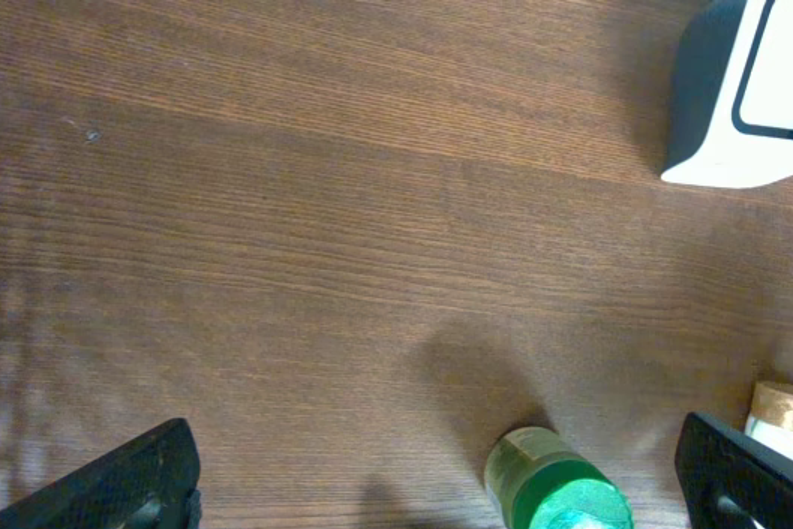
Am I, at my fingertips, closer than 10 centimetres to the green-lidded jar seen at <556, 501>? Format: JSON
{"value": false}
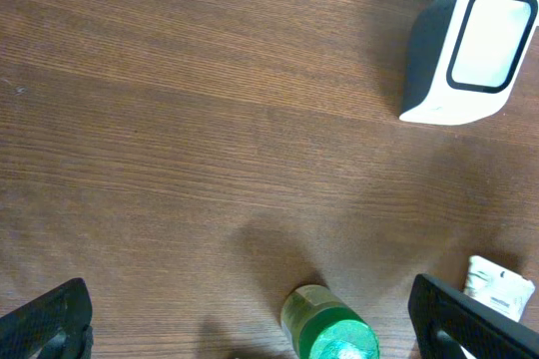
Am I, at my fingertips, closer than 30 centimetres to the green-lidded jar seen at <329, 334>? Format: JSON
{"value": true}
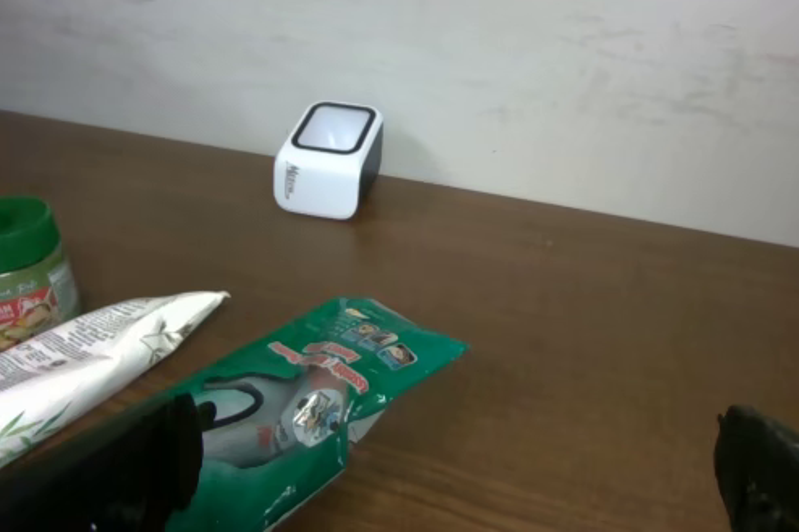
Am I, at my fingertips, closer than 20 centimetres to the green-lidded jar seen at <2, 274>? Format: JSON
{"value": false}
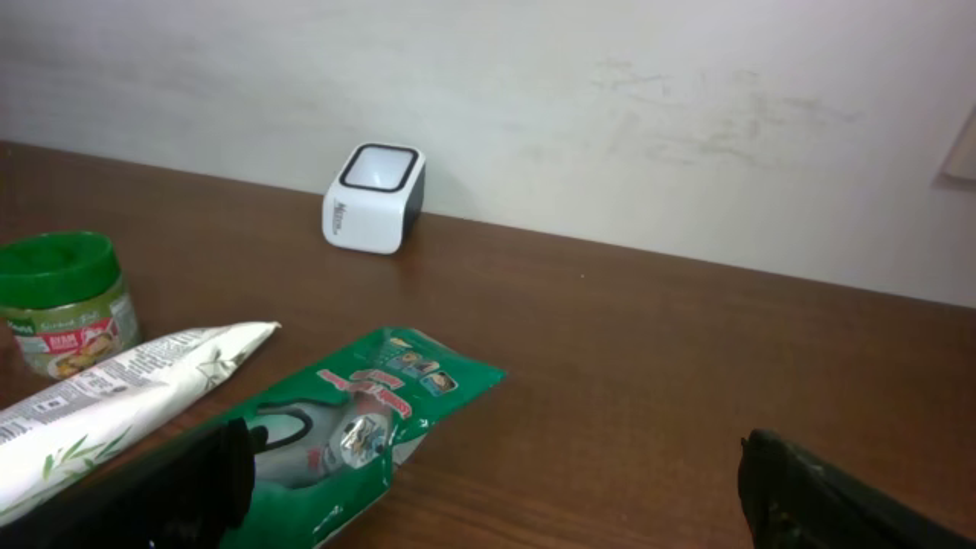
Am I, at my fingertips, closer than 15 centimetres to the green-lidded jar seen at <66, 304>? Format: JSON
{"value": false}
